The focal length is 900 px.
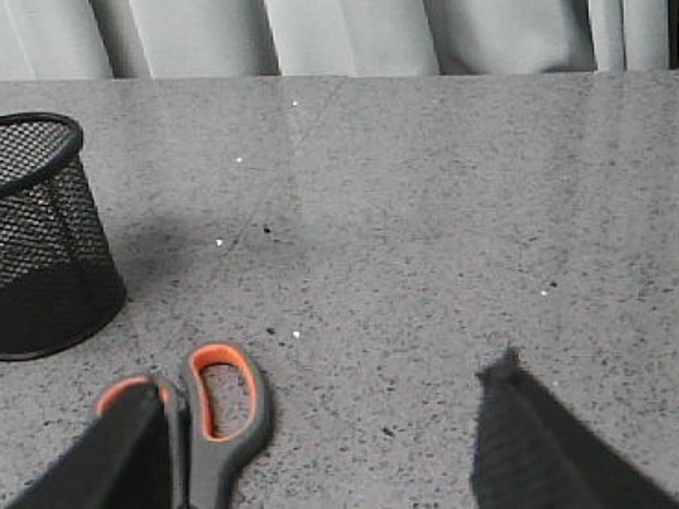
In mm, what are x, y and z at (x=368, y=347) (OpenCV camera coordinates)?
(13, 43, 422)

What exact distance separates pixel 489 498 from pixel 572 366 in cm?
29.3

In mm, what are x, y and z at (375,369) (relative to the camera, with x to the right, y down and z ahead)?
(16, 51, 409)

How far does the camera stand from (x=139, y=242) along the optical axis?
0.53m

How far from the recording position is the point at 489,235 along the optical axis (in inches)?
19.07

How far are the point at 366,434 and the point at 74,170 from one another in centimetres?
19.1

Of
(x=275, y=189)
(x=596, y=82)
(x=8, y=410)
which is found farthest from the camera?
(x=596, y=82)

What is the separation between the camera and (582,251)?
1.506 ft

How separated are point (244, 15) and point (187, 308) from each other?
323 mm

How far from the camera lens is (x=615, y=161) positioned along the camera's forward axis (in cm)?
52.6

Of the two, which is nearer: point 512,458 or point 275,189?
point 512,458

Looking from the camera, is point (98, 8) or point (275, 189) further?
point (98, 8)

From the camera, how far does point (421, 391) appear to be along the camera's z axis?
39.2 centimetres

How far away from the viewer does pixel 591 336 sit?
1.332 ft

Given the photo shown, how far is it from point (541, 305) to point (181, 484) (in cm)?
18.3

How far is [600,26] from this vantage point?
63.4cm

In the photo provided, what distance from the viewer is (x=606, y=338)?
40.3cm

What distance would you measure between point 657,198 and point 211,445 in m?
0.27

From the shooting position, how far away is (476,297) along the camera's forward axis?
44.1 cm

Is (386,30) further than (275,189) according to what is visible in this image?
Yes

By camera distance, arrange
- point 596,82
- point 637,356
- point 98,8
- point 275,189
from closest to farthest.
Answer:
point 637,356
point 275,189
point 596,82
point 98,8

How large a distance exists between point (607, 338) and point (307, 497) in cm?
15.0

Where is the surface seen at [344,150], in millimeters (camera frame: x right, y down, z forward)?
(3, -69, 590)
